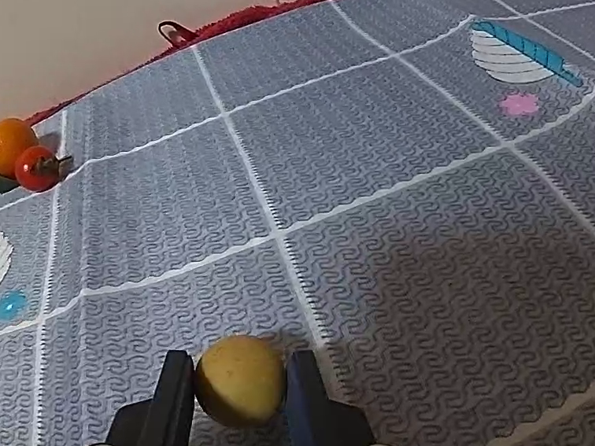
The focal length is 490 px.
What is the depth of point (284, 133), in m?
0.236
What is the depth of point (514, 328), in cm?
12.8
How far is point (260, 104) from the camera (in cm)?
26.3
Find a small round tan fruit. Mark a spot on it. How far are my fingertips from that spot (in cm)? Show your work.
Where the fingertips would meet: at (242, 367), depth ≈ 12.9 cm
Small round tan fruit: at (242, 368), depth ≈ 11.4 cm
Ahead = object depth − fingertip depth = 11.4 − 12.9 = -1.5 cm
Right of the fingertips ≈ 0.0 cm
Down from the fingertips ≈ -0.4 cm
Total distance = √(ahead² + right² + down²) = √((-1.5)² + 0.0² + (-0.4)²) = 1.6 cm
